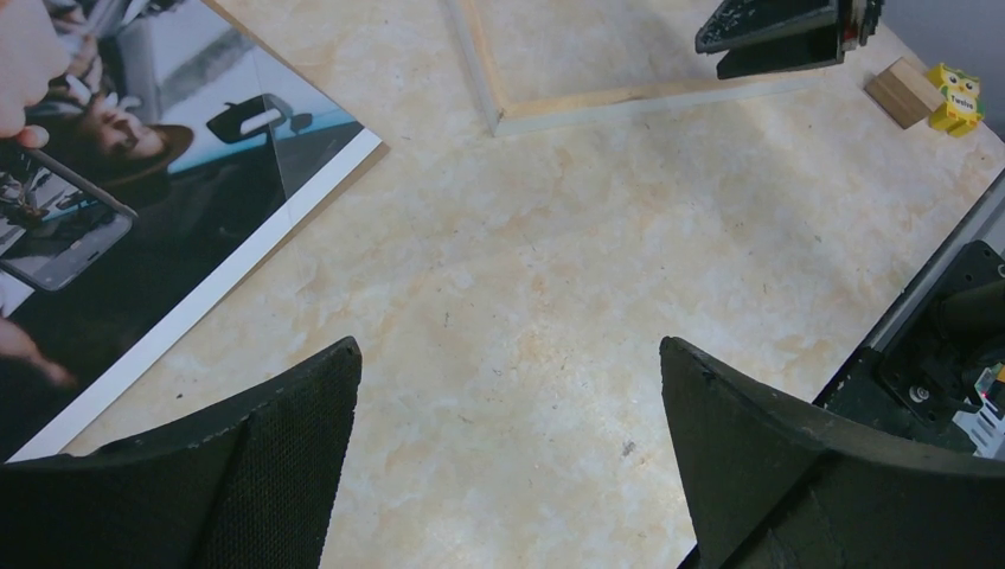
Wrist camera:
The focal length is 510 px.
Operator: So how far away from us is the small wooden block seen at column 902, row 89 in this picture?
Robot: Approximately 49.6 cm.
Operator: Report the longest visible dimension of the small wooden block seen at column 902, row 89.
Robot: 6.1 cm or so.
